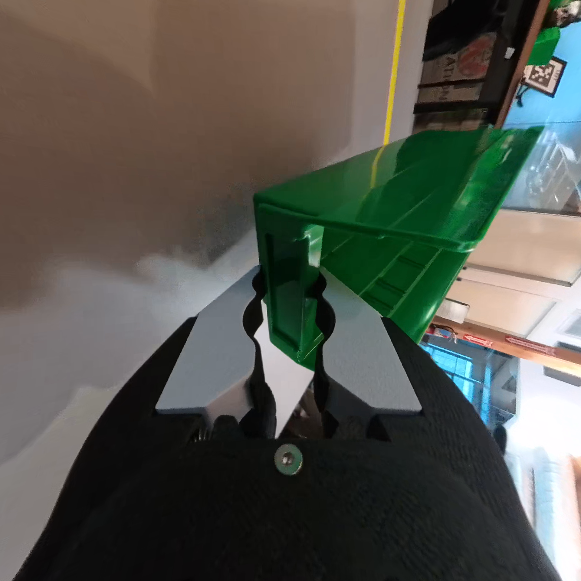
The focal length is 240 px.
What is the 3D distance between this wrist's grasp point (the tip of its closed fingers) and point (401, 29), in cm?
40.4

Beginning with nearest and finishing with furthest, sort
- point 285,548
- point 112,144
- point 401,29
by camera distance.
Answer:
point 285,548
point 112,144
point 401,29

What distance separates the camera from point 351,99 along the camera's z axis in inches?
10.44

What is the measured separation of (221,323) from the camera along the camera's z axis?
0.092 m

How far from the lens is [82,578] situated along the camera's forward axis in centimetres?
3.7

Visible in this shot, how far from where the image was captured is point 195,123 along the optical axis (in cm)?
13.0

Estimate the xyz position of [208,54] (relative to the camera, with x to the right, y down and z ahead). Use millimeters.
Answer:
(-42, -122, 125)

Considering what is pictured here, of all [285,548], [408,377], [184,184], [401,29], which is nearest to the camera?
[285,548]

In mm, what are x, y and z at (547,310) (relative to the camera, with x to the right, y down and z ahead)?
(3888, 304, 3686)

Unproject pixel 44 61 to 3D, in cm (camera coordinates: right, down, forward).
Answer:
(-8.2, -7.7, 8.2)

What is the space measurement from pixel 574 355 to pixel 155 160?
4.125 m

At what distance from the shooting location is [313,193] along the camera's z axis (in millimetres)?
115

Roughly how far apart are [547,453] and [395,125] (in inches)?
207.00

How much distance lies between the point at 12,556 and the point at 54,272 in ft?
0.455

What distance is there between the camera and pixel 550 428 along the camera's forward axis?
3508 millimetres

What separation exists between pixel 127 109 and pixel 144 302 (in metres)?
0.089

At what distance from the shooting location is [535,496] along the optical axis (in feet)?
11.089

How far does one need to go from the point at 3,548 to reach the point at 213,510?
6.13 inches

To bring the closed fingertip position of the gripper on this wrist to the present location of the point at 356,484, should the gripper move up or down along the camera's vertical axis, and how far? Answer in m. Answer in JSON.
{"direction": "down", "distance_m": 0.050}

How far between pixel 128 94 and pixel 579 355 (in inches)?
164.09

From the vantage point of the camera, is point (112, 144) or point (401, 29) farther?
point (401, 29)

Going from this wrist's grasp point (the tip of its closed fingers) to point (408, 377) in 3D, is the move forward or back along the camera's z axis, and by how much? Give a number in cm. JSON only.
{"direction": "back", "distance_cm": 8.2}

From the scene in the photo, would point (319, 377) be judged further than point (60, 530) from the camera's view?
Yes

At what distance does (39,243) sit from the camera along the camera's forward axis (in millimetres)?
93

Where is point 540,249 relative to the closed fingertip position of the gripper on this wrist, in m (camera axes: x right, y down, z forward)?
(3.379, -0.536, 3.139)

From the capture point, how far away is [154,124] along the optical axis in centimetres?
11.3

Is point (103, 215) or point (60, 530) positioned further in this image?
point (103, 215)
